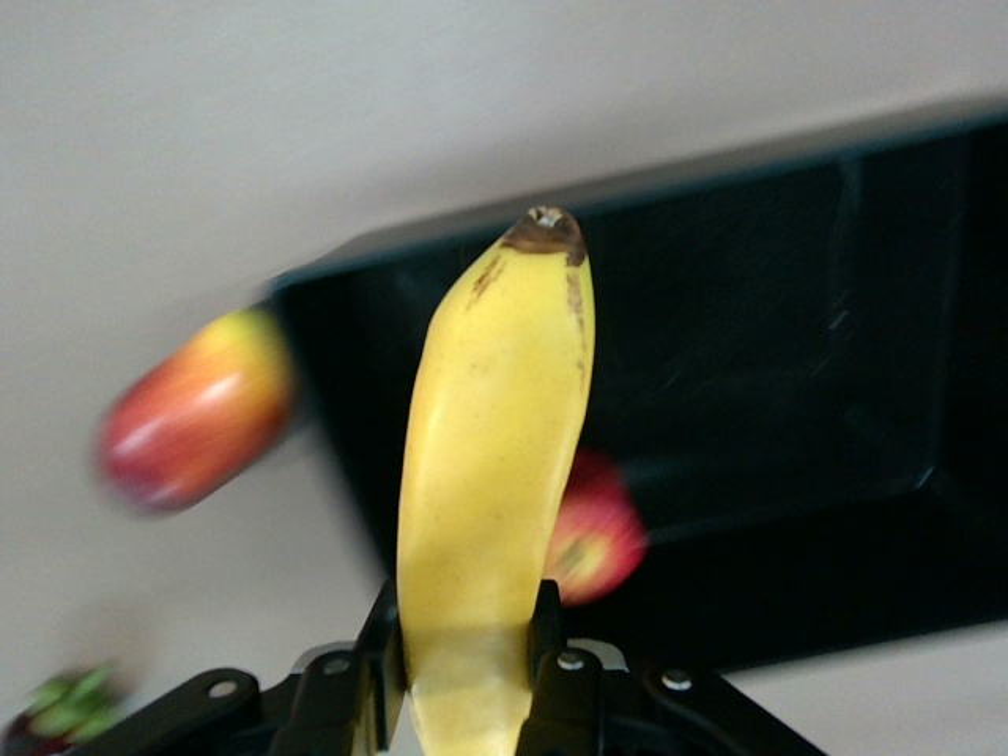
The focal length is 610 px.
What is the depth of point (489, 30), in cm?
25.9
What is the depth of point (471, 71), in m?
0.265
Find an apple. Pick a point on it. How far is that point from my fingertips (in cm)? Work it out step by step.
Where the fingertips would meet: at (470, 615), depth ≈ 16.4 cm
Apple: at (604, 537), depth ≈ 29.9 cm
Forward = object depth - fingertip depth = 29.9 - 16.4 = 13.5 cm
Right of the fingertips ≈ 5.7 cm
Down from the fingertips ≈ 1.3 cm
Straight-line distance = √(forward² + right² + down²) = √(13.5² + 5.7² + 1.3²) = 14.7 cm
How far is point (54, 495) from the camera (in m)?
0.350
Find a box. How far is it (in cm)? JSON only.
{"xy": [789, 314], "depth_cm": 32.1}
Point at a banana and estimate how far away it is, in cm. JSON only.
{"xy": [495, 441], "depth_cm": 13.5}
